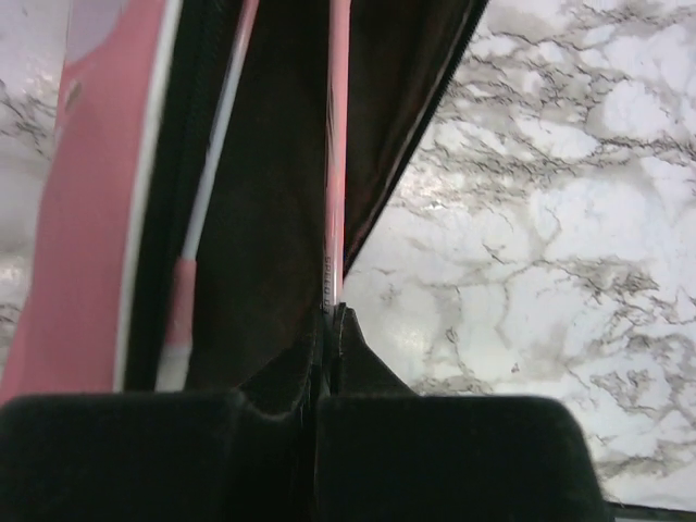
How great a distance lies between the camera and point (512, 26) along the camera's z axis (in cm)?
29.8

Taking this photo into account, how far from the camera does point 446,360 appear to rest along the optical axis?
13.04 inches

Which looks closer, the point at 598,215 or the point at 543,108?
the point at 543,108

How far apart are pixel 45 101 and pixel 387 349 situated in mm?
264

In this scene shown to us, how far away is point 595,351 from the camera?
1.208 feet

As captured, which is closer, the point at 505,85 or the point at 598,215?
the point at 505,85

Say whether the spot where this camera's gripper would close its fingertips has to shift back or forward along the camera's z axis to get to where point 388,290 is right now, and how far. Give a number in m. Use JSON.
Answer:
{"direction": "forward", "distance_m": 0.160}

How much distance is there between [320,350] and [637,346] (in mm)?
386

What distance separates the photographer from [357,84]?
0.884ft

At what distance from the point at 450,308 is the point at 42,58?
0.985 ft

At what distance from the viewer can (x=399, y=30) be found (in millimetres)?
264

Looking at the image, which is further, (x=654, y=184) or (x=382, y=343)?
(x=654, y=184)

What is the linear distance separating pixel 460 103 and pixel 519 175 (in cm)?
7.1

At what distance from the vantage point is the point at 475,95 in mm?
300

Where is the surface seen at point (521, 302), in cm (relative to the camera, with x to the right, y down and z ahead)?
(13.6, 3.2, 34.0)

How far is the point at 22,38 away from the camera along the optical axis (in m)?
0.229

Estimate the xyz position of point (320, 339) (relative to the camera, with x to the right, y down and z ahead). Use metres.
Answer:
(-0.008, 0.020, 0.112)

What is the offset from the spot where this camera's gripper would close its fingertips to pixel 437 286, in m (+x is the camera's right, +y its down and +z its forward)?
(0.071, -0.002, 0.169)

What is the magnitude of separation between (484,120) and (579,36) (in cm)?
9.9

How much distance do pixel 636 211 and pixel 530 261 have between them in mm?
109

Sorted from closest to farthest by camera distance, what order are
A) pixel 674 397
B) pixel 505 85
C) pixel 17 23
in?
pixel 17 23 → pixel 505 85 → pixel 674 397

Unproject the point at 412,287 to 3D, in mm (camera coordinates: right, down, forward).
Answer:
(45, 18, 313)

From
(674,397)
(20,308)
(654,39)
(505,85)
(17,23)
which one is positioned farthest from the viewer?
(674,397)

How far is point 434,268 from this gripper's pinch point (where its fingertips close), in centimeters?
18.0

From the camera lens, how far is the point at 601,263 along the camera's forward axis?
35.4cm

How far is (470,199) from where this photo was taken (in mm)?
313

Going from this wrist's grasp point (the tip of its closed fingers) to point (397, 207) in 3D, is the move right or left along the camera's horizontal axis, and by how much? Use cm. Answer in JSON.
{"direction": "right", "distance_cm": 3.9}
